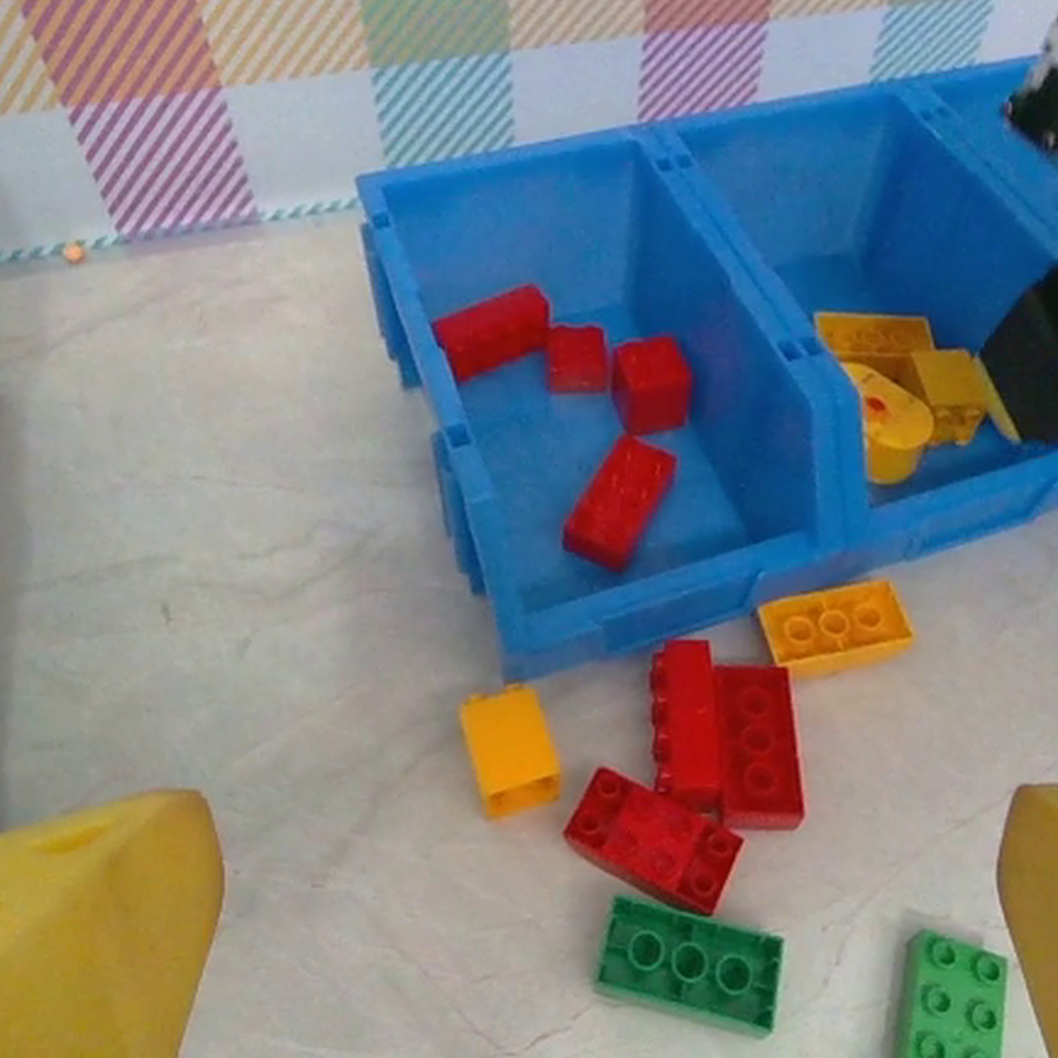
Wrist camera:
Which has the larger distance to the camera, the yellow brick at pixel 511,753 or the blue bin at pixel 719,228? The blue bin.
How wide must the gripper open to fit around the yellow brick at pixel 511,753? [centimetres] 3.1 centimetres.
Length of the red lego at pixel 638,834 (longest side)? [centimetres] 6.2 centimetres.
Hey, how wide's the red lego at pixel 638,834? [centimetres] 3.5 centimetres.
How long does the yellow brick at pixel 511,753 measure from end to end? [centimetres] 4.7 centimetres.
